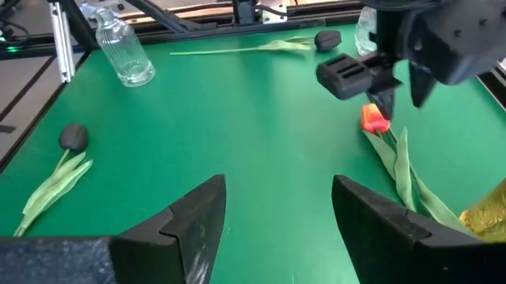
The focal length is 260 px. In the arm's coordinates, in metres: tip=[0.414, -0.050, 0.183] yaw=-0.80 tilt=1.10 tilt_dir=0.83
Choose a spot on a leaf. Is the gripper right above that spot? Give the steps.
Leaf: pixel (401, 166)
Going straight down, the gripper lands: below the picture
Gap right in the picture: about 0.142 m
Gap up in the picture: about 0.122 m
Picture right, in the arm's axes = (cos(yaw), sin(yaw)) = (cos(-0.80), sin(-0.80)) = (0.697, -0.717)
Picture up, in the arm's axes = (-sin(yaw), cos(yaw)) = (0.717, 0.697)
Move = gap right * picture right + gap up * picture up = 0.142 * (0.697, -0.717) + 0.122 * (0.717, 0.697) = (0.186, -0.017) m
New position = tip + move = (0.414, -0.050) + (0.186, -0.017) = (0.600, -0.067) m
Length of the move = sqrt(0.186^2 + (-0.017)^2) = 0.187 m
Lined up (within 0.02 m)? 0.187 >= 0.02, so no
